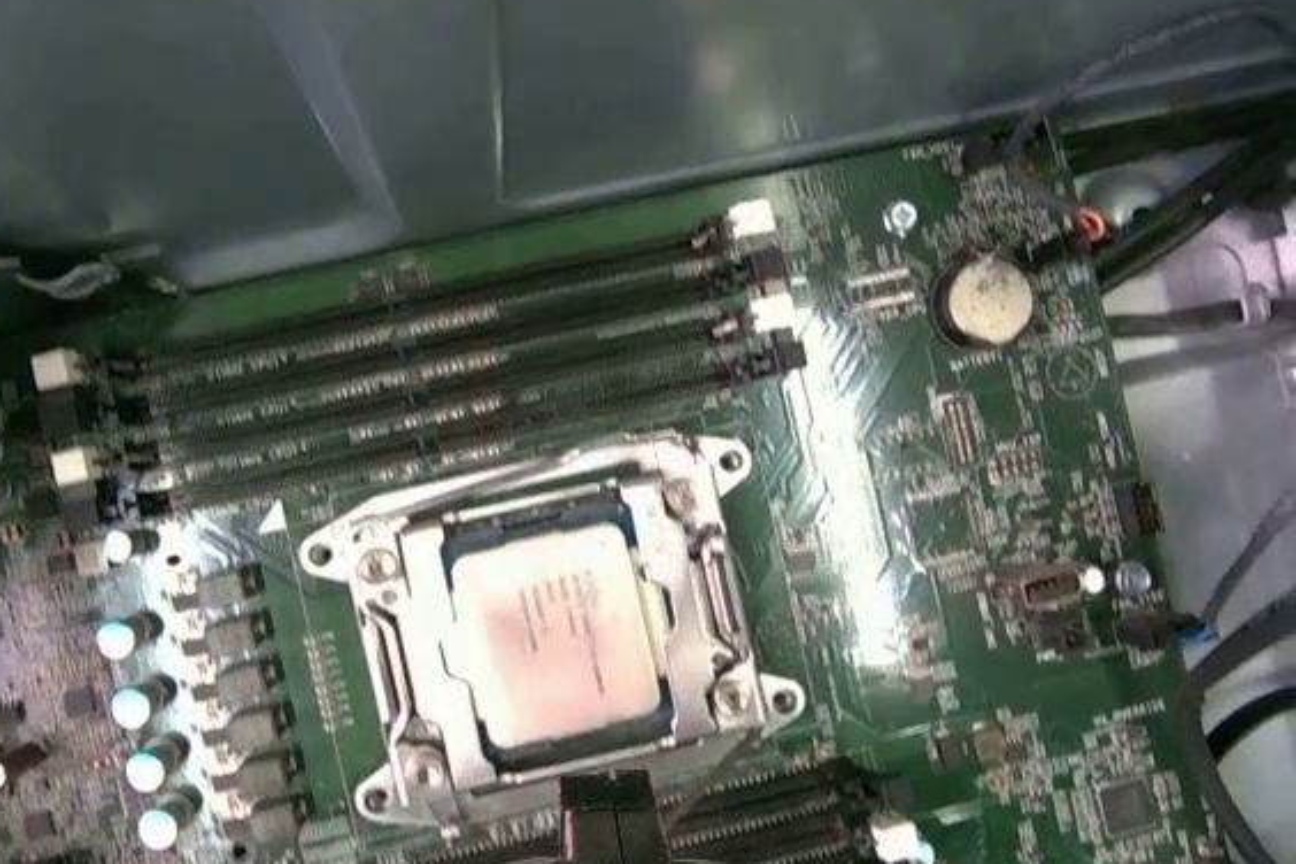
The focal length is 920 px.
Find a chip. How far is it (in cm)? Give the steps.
Pixel: (1129, 807)
Opposite edges: (1100, 812), (1154, 801)
Apparent span = √((1154 − 1100)² + (812 − 801)²) = 55 px
Physical span ≈ 1.3 cm
Distance = focal length × physical span ÷ apparent span = 920 × 1.3 ÷ 55 = 21.7 cm
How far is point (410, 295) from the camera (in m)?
0.20
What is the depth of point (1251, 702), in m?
0.22
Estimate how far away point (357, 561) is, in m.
0.20
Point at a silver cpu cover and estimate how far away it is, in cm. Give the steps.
Pixel: (548, 607)
Opposite edges: (369, 670), (735, 588)
Apparent span = √((735 − 369)² + (670 − 588)²) = 375 px
Physical span ≈ 8.2 cm
Distance = focal length × physical span ÷ apparent span = 920 × 8.2 ÷ 375 = 20.1 cm
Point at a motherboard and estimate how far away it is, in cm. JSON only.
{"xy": [251, 594], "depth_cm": 19.9}
